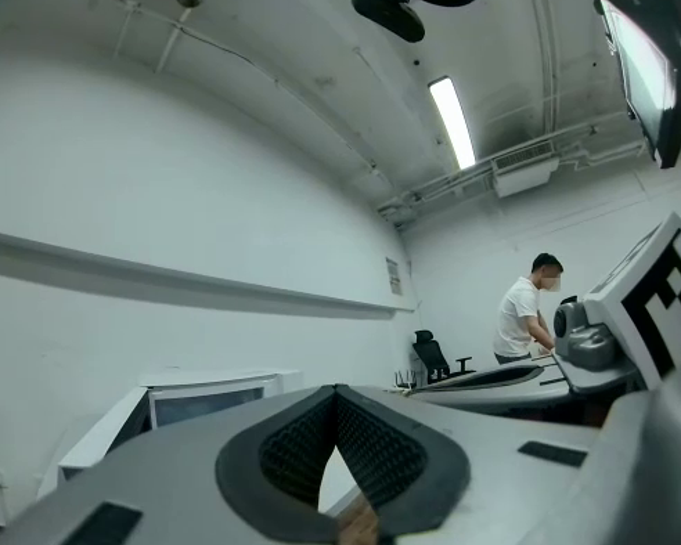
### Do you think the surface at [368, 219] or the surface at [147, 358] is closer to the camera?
the surface at [147, 358]

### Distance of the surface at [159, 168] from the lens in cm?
approximately 88 centimetres

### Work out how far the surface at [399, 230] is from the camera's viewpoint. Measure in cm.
approximately 351 centimetres

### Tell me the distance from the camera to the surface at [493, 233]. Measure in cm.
approximately 266 centimetres

